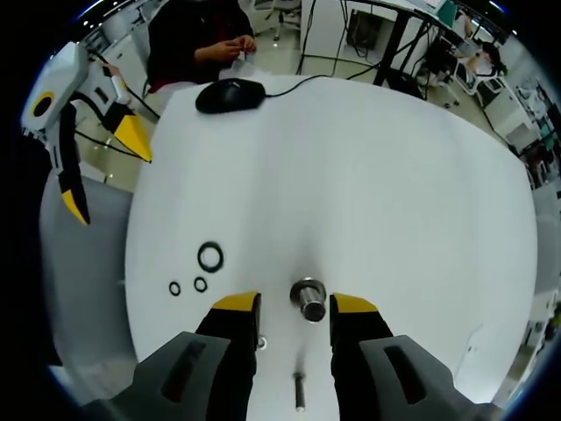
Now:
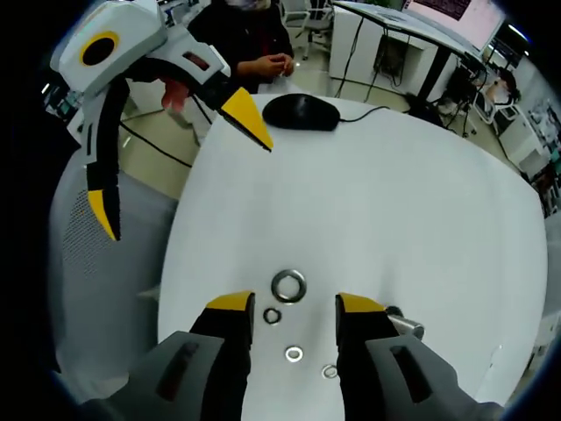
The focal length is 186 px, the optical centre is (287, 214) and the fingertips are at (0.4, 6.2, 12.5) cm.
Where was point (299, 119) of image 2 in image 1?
[226, 103]
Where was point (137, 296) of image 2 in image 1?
[116, 284]
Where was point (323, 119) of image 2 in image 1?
[248, 98]
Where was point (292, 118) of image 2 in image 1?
[220, 103]
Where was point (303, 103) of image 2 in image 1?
[231, 86]
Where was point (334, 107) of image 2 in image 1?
[260, 84]
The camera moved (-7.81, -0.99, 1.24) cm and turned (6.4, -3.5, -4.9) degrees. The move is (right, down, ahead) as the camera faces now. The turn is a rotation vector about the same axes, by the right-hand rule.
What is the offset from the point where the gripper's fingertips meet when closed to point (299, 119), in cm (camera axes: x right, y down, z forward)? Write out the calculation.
In image 1: (226, 103)
Lens distortion: too large to triangulate
Depth by eye ≈ 22.7 cm
Right of the camera ≈ 1.6 cm
Down from the camera ≈ -12.7 cm
From the fingertips = (right, down, depth) - fingertips = (1.6, -12.7, 22.7) - (0.4, 6.2, 12.5) = (1.2, -18.9, 10.2) cm
Would closing now pinch that exact spot? no
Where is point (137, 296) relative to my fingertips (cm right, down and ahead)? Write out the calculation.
In image 1: (116, 284)
Lens distortion: too large to triangulate
Depth by eye ≈ 16.6 cm
Right of the camera ≈ -19.7 cm
Down from the camera ≈ 10.7 cm
From the fingertips = (right, down, depth) - fingertips = (-19.7, 10.7, 16.6) - (0.4, 6.2, 12.5) = (-20.1, 4.5, 4.1) cm
Would closing now pinch that exact spot? no
